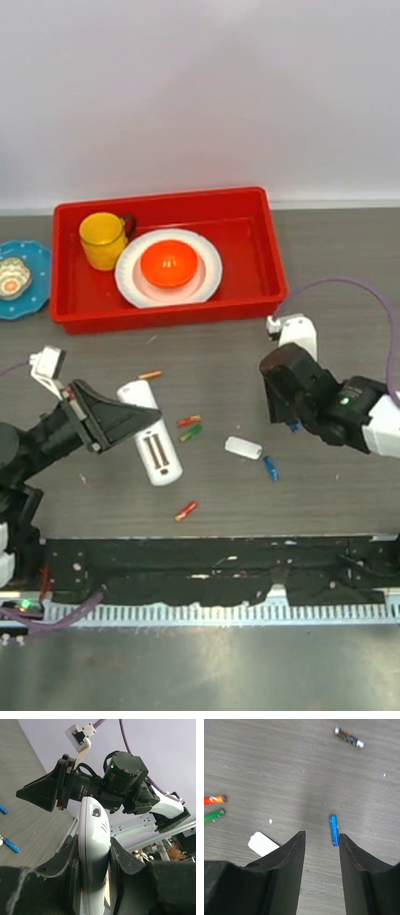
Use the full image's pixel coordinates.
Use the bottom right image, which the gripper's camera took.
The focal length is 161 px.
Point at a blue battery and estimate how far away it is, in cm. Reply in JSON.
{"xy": [334, 830], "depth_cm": 22.1}
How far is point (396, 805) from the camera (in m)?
0.227
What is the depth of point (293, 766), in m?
0.218
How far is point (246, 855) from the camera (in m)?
0.230
